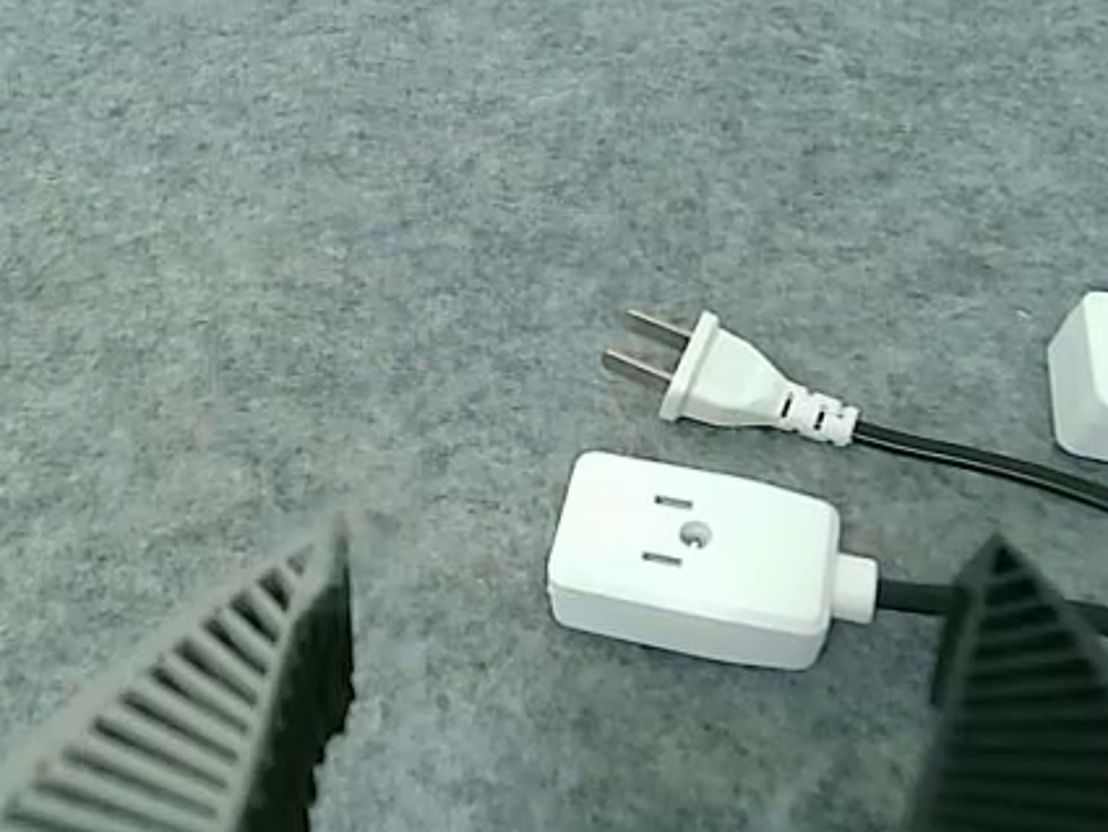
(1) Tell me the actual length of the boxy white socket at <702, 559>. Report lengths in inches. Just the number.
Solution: 2.3
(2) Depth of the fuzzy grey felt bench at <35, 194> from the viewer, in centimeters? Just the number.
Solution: 30.8
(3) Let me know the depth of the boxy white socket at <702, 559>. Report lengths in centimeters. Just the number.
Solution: 21.4
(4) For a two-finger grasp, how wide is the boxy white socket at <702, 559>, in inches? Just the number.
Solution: 1.3
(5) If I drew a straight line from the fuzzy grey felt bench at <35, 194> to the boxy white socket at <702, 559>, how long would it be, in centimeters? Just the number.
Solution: 19.8
